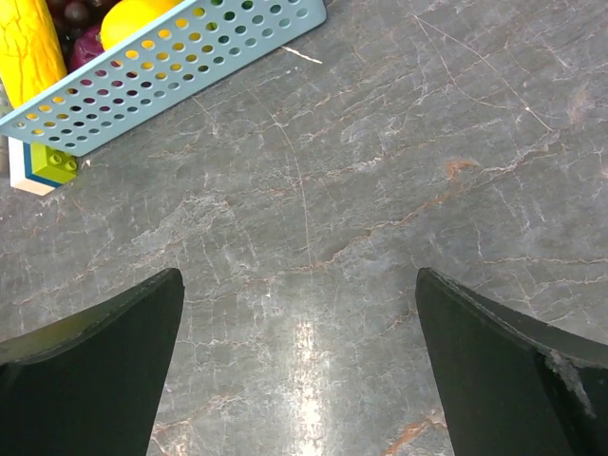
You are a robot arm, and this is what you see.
(1) Is it the surface at (256,433) or the surface at (46,262) that's closer to the camera?
Solution: the surface at (256,433)
(2) Estimate depth: the surface at (527,198). Roughly is fine.
Solution: 24 cm
(3) Which of these two is further from the camera: the surface at (238,163), the surface at (323,346)?
Solution: the surface at (238,163)
(4) Let me know the depth of the surface at (375,404). Roughly is fine.
Solution: 25 cm
(5) How far does the surface at (256,433) sit from the surface at (375,404)? Roughly is fine.
Solution: 8 cm
(6) Looking at this photo, what's the depth of the surface at (66,309)? Roughly is fine.
Solution: 36 cm
